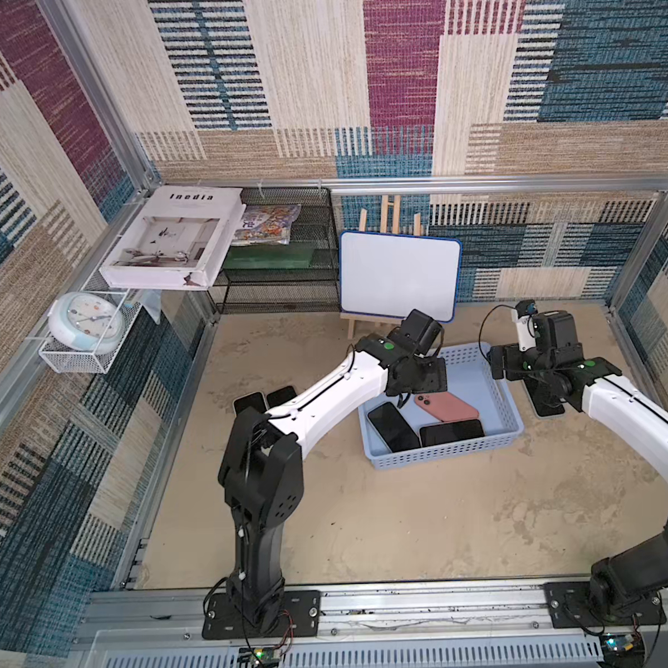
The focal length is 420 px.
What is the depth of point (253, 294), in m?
1.207
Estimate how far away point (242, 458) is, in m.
0.505
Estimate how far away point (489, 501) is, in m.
0.879
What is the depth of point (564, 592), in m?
0.761
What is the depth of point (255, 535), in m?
0.535
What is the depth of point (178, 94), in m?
0.812
